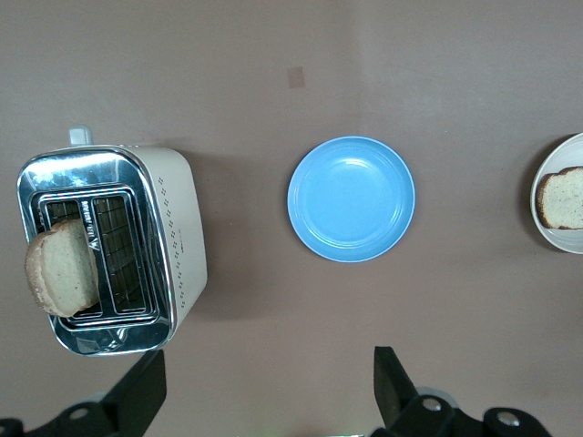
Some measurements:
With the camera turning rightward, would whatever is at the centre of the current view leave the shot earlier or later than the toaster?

later

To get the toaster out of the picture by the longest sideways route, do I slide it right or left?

right

